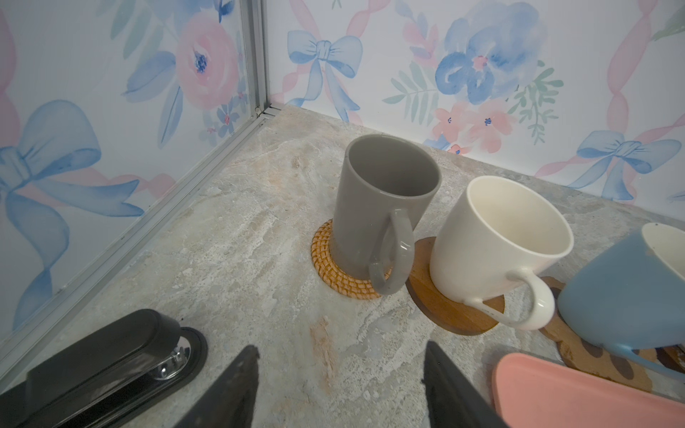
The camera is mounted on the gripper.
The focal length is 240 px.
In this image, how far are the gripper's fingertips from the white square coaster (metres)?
no white square coaster in this image

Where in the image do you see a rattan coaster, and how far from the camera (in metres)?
(333, 274), 0.247 m

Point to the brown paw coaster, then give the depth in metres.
(578, 351), 0.235 m

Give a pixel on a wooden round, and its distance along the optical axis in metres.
(444, 308), 0.237 m

